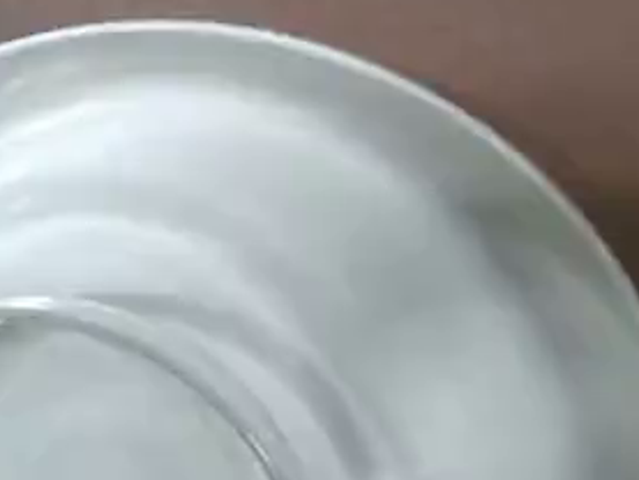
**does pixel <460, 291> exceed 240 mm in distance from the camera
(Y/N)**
N

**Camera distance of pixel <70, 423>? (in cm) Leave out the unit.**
17.2

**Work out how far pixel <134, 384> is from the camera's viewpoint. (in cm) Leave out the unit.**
17.0

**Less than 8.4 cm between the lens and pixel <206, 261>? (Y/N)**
N

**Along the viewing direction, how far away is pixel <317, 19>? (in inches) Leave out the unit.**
6.5

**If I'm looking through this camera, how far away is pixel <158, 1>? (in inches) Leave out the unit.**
6.5

